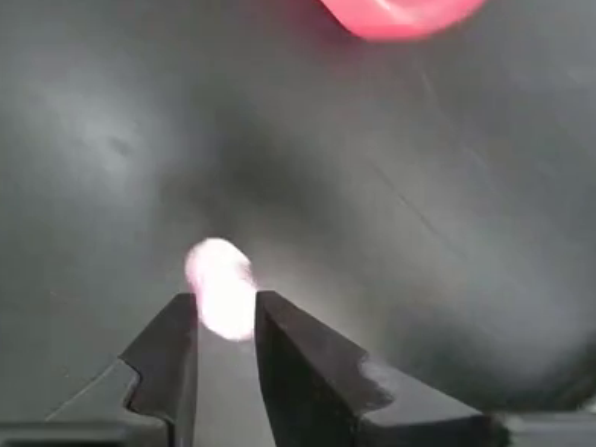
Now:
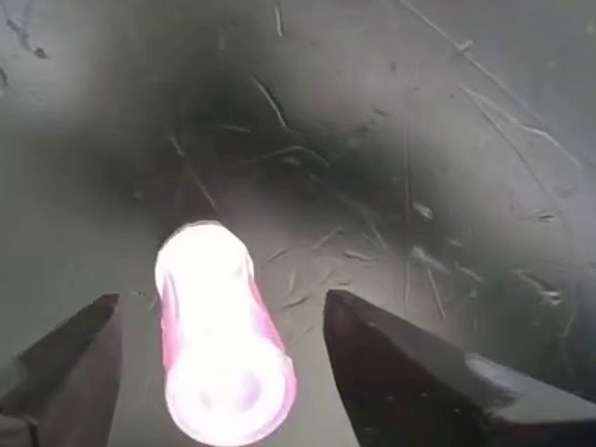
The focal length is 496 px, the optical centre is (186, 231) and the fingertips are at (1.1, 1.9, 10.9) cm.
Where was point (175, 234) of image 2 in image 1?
[198, 244]
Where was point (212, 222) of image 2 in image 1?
[221, 238]
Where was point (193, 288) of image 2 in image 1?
[211, 280]
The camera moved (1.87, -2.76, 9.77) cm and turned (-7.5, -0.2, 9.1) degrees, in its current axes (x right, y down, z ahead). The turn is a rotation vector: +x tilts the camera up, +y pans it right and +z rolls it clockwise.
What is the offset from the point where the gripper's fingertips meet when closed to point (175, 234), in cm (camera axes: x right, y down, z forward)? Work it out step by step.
In image 1: (198, 244)
Lens distortion: small
Corrected for the turn = (198, 244) rotated by (7.5, 0.2, -9.1) degrees = (197, 177)
Shift in y = 177 - 234 = -57 px
Pixels from centre = 177 - 231 = -54 px
Depth = (focal length * move down - pixels from centre * move ahead) / shift = (496 * (-2.76) - (-54) * 9.77) / (-57) = (-1368.96 - (-527.58)) / (-57) = -841.38 / (-57) = 14.8 cm
Right of the camera = (x - centre x) * depth / focal length = (175 - 186) * 14.8 / 496 = -0.3 cm
Down from the camera = (y - centre y) * depth / focal length = (234 - 231) * 14.8 / 496 = 0.1 cm
Offset = (right, down, depth) - fingertips = (-0.3, 0.1, 14.8) - (1.1, 1.9, 10.9) = (-1.4, -1.8, 3.9) cm
Between the fingers? no
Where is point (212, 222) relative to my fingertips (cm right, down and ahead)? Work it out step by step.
In image 1: (221, 238)
Lens distortion: small
Corrected for the turn = (221, 238) rotated by (7.5, 0.2, -9.1) degrees = (218, 167)
Shift in y = 167 - 222 = -55 px
Pixels from centre = 167 - 231 = -64 px
Depth = (focal length * move down - pixels from centre * move ahead) / shift = (496 * (-2.76) - (-64) * 9.77) / (-55) = (-1368.96 - (-625.28)) / (-55) = -743.68 / (-55) = 13.5 cm
Right of the camera = (x - centre x) * depth / focal length = (212 - 186) * 13.5 / 496 = 0.7 cm
Down from the camera = (y - centre y) * depth / focal length = (222 - 231) * 13.5 / 496 = -0.2 cm
Offset = (right, down, depth) - fingertips = (0.7, -0.2, 13.5) - (1.1, 1.9, 10.9) = (-0.4, -2.1, 2.6) cm
Between the fingers? no
